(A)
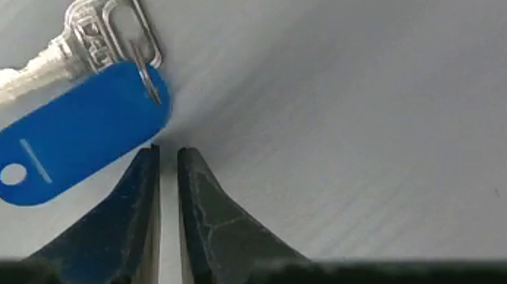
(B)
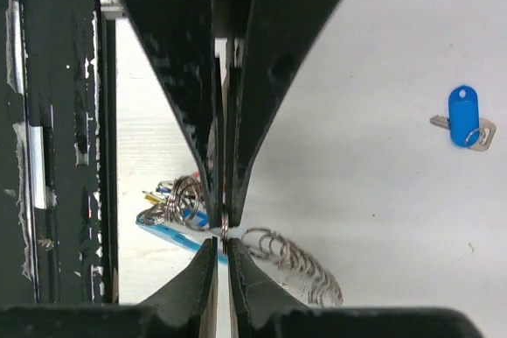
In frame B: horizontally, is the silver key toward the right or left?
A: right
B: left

A

